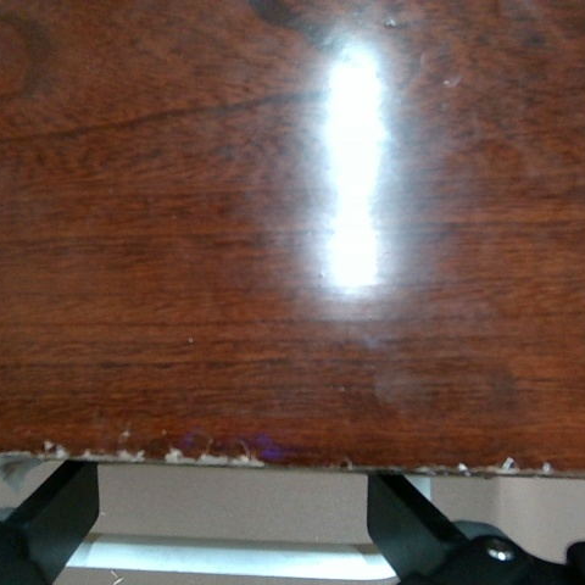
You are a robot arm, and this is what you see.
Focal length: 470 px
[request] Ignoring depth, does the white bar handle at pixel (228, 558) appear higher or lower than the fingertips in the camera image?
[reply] lower
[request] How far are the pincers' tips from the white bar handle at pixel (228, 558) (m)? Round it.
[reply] 0.03
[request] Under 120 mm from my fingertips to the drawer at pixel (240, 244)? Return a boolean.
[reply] true
